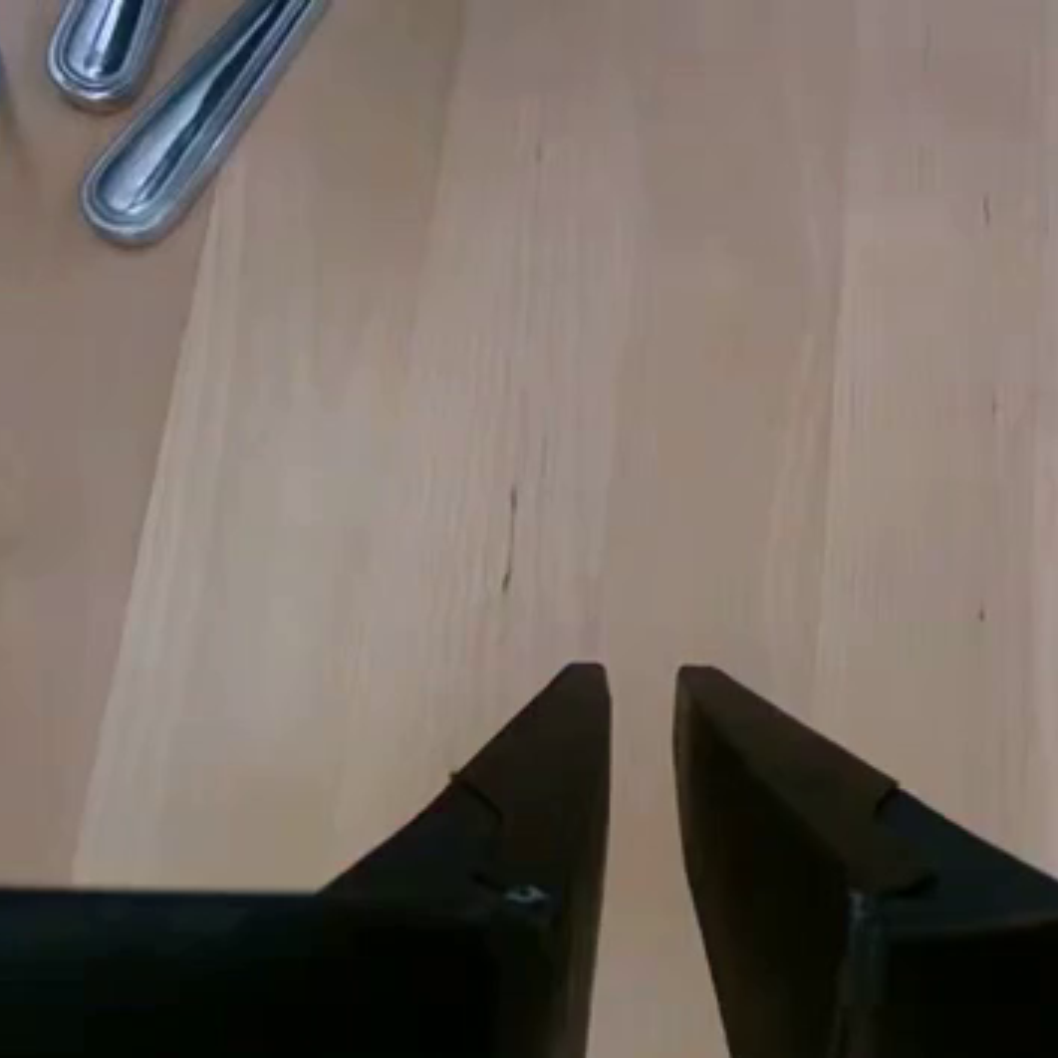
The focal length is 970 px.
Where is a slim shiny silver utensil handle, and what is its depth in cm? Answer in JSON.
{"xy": [150, 174], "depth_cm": 20.5}
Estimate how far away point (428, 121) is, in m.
0.218
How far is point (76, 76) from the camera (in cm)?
20.9
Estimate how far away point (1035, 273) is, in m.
0.225
